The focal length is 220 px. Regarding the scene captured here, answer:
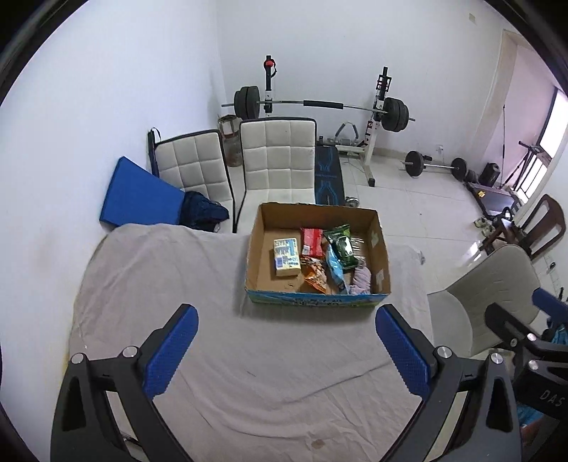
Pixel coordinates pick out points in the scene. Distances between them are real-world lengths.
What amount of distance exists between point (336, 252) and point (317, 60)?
185.2 cm

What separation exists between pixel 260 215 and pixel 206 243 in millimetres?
202

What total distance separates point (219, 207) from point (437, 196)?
6.982 ft

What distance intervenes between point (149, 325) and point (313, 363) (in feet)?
1.470

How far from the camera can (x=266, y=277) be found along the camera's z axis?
1.923ft

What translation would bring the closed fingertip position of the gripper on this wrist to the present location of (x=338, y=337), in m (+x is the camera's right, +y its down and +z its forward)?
(0.130, 0.204, 0.360)

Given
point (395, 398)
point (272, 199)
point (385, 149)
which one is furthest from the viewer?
point (385, 149)

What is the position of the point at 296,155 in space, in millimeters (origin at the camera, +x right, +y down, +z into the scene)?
(60, -455, 1103)

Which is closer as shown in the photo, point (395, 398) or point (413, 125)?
point (395, 398)

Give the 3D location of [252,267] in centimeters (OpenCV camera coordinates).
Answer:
(-8.2, 6.8, 53.9)

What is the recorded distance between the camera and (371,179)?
1.906 metres

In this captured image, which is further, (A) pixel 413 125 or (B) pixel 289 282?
(A) pixel 413 125

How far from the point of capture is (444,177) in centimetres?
210.3

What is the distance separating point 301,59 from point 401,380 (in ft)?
7.301

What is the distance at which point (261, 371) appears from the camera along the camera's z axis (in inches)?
17.37

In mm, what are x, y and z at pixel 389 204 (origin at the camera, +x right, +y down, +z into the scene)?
(931, -323, 1778)

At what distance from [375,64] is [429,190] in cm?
140.8

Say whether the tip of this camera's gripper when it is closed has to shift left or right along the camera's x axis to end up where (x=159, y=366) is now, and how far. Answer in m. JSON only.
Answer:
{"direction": "left", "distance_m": 0.052}

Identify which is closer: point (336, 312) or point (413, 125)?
point (336, 312)

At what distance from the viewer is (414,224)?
164.4 centimetres

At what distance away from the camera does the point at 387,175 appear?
2.034 meters

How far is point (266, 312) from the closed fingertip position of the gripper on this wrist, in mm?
430

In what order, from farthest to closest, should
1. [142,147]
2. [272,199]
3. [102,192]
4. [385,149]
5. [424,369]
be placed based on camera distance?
1. [385,149]
2. [272,199]
3. [142,147]
4. [102,192]
5. [424,369]

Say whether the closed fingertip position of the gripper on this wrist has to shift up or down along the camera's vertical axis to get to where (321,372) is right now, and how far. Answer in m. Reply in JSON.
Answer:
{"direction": "down", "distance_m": 0.275}

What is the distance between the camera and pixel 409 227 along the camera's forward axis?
162.3cm

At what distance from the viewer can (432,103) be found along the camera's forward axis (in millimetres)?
1556

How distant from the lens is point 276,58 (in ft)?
4.753
